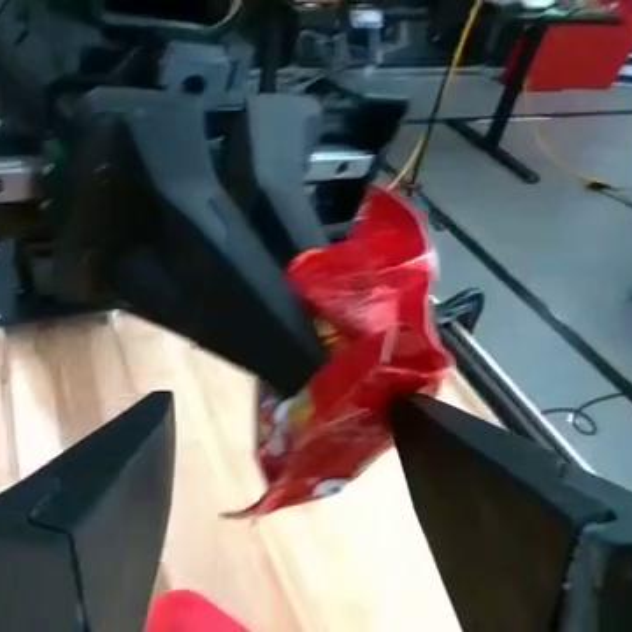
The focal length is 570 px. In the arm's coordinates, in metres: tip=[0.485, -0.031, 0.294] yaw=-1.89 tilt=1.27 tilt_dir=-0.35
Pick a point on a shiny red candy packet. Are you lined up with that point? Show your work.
Shiny red candy packet: at (362, 280)
Spot straight below the gripper: (288, 454)
Error right in the image: about 0.011 m
Error up in the image: about 0.021 m
Image right, in the arm's axes = (cos(yaw), sin(yaw)) = (cos(-1.89), sin(-1.89)) = (-0.314, -0.949)
Image up, in the arm's axes = (-sin(yaw), cos(yaw)) = (0.949, -0.314)
Move = error right * image right + error up * image up = 0.011 * (-0.314, -0.949) + 0.021 * (0.949, -0.314) = (0.016, -0.017) m
Goal = tip + move = (0.485, -0.031) + (0.016, -0.017) = (0.501, -0.048) m
Distance to move = sqrt(0.016^2 + (-0.017)^2) = 0.023 m
Lined up (within 0.02 m)? 0.023 >= 0.02, so no
